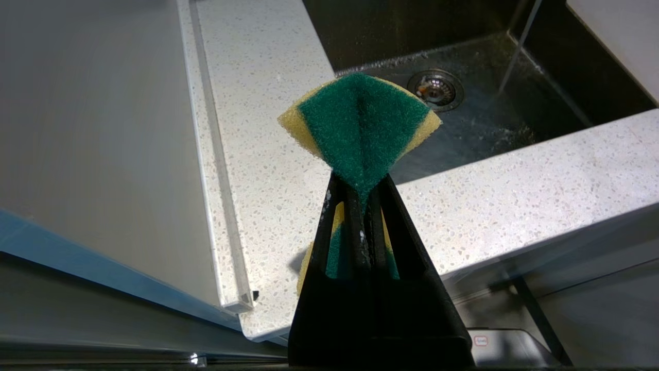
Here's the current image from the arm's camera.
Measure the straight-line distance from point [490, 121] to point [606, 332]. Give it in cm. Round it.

roughly 60 centimetres

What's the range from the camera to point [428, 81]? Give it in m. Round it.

roughly 0.64 metres

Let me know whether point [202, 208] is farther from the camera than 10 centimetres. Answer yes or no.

yes

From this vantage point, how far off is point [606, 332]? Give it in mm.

roughly 775 millimetres

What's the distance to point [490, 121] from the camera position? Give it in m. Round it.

roughly 0.60 metres

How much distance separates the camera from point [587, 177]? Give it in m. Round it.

roughly 0.34 metres

